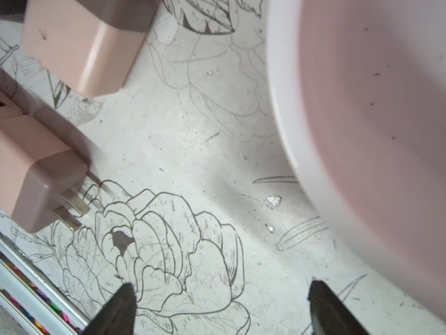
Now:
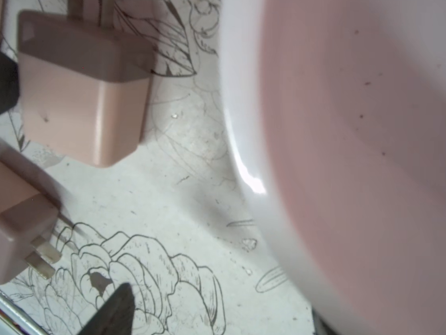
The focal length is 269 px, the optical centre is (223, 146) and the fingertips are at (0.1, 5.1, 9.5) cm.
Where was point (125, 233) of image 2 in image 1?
[151, 191]
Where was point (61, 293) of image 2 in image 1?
[82, 253]
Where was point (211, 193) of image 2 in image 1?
[240, 150]
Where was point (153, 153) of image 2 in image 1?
[185, 110]
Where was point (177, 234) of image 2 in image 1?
[203, 191]
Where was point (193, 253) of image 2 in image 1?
[218, 211]
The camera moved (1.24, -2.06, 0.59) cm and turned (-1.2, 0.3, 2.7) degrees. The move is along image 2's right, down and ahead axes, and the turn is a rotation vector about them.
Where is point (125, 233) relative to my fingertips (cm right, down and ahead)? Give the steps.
Match in image 1: (151, 191)
Lens distortion: small
Corrected for the turn = (151, 191) rotated by (1.2, -0.3, -2.7) degrees = (152, 189)
Shift in y = 189 - 233 = -44 px
Pixels from centre = 189 - 146 = 43 px
Depth = (focal length * move down - pixels from centre * move ahead) / shift = (269 * (-2.06) - 43 * 0.59) / (-44) = (-554.14 - 25.37) / (-44) = -579.51 / (-44) = 13.2 cm
Right of the camera ~ -4.8 cm
Down from the camera ~ 4.0 cm
From the fingertips = (right, down, depth) - fingertips = (-4.8, 4.0, 13.2) - (0.1, 5.1, 9.5) = (-4.9, -1.1, 3.7) cm
Between the fingers? no
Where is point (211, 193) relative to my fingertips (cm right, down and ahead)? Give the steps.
Match in image 1: (240, 150)
Lens distortion: small
Corrected for the turn = (240, 150) rotated by (1.2, -0.3, -2.7) degrees = (239, 144)
Shift in y = 144 - 193 = -49 px
Pixels from centre = 144 - 146 = -2 px
Depth = (focal length * move down - pixels from centre * move ahead) / shift = (269 * (-2.06) - (-2) * 0.59) / (-49) = (-554.14 - (-1.18)) / (-49) = -552.96 / (-49) = 11.3 cm
Right of the camera = (x - centre x) * depth / focal length = (211 - 223) * 11.3 / 269 = -0.5 cm
Down from the camera = (y - centre y) * depth / focal length = (193 - 146) * 11.3 / 269 = 2.0 cm
From the fingertips = (right, down, depth) - fingertips = (-0.5, 2.0, 11.3) - (0.1, 5.1, 9.5) = (-0.6, -3.1, 1.8) cm
Between the fingers? no
